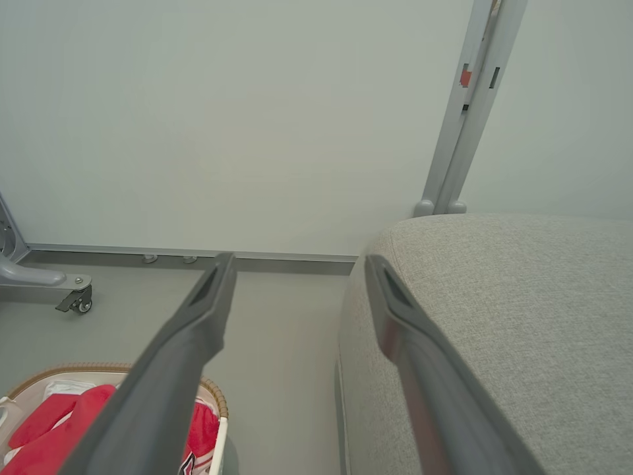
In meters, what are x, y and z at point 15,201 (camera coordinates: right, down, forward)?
(-0.692, -0.083, 0.668)

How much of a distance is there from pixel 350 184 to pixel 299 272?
280 millimetres

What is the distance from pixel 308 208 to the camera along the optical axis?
28.36 inches

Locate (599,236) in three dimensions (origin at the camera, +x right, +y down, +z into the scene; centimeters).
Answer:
(32.5, -0.1, 38.9)

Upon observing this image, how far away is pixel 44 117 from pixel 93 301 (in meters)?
0.408

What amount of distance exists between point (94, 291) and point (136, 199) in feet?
0.856

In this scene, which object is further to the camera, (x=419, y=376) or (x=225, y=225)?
(x=225, y=225)

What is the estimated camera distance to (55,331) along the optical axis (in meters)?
0.630

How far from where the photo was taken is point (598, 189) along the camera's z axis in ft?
2.350

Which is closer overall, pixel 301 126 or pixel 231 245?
pixel 301 126

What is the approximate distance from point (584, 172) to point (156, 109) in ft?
2.852

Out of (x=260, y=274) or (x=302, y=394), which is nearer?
(x=302, y=394)

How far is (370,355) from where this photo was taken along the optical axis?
338mm

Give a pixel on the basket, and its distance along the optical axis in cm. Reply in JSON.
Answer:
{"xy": [65, 370], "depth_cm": 41.3}

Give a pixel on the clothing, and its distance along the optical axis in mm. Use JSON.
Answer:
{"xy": [44, 443], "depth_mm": 349}

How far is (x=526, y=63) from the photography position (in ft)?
1.904

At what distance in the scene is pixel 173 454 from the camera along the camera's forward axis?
0.201ft

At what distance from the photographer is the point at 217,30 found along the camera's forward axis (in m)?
0.524

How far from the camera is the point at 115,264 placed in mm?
819
